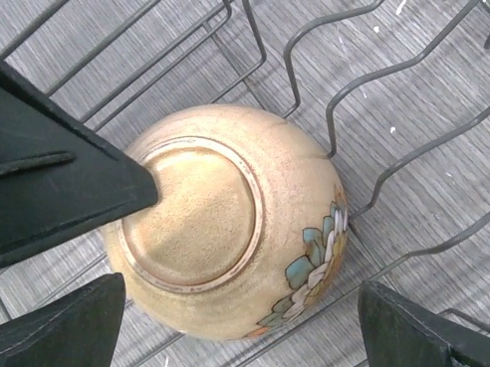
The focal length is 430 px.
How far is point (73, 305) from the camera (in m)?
0.11
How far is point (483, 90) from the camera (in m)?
0.22
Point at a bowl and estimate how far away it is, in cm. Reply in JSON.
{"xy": [224, 256], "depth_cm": 15.5}
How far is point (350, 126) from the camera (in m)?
0.23
